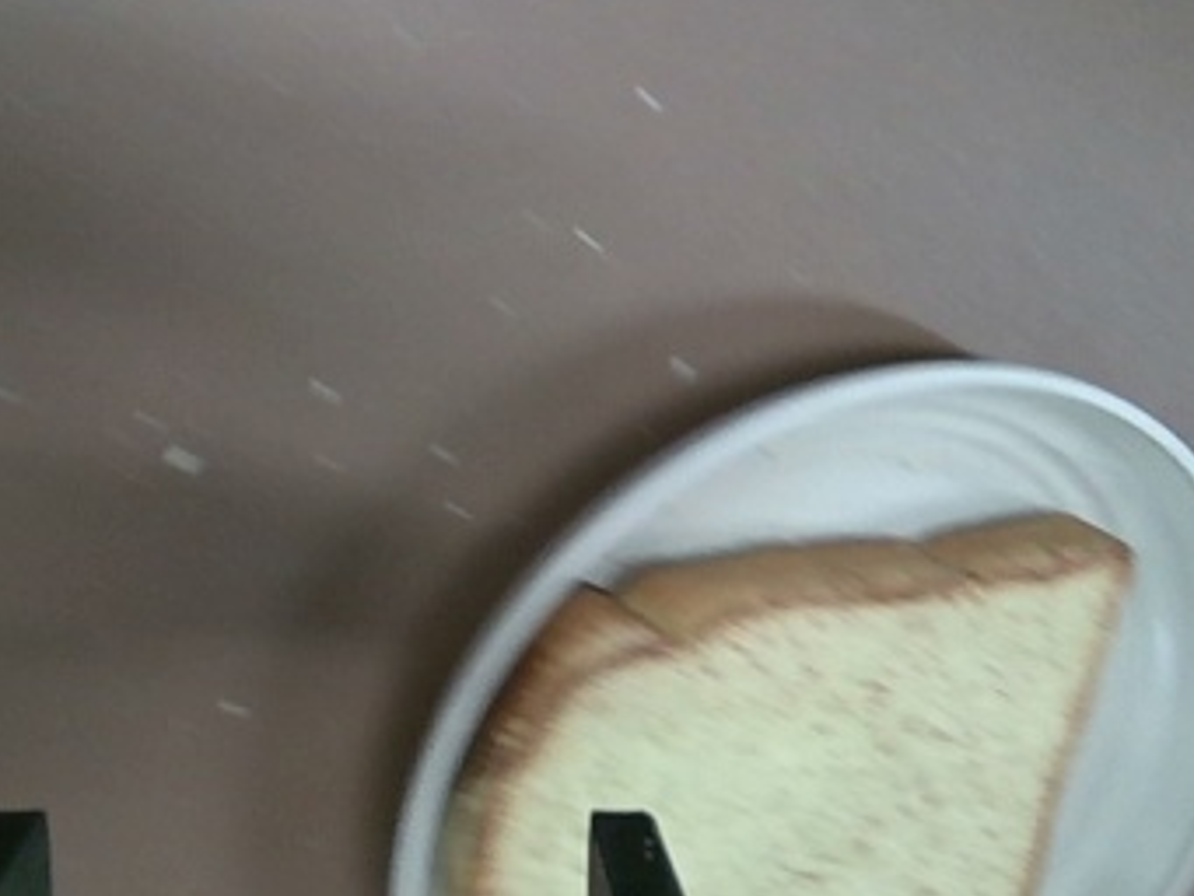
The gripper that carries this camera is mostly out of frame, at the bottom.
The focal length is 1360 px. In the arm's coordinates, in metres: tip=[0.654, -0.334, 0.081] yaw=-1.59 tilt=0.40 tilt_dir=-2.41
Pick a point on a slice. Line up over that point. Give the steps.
Slice: at (838, 719)
Where the gripper would land: (202, 522)
Error right in the image ≈ 0.122 m
Error up in the image ≈ -0.054 m
Image right, in the arm's axes = (cos(yaw), sin(yaw)) = (cos(-1.59), sin(-1.59)) = (-0.019, -1.000)
Image up, in the arm's axes = (-sin(yaw), cos(yaw)) = (1.000, -0.019)
Move = error right × image right + error up × image up = 0.122 × (-0.019, -1.000) + (-0.054) × (1.000, -0.019) = (-0.056, -0.121) m
New position = tip + move = (0.654, -0.334) + (-0.056, -0.121) = (0.598, -0.455) m
Length of the move = √((-0.056)² + (-0.121)²) = 0.133 m
Already lined up (within 0.02 m)? 0.133 ≥ 0.02, so no
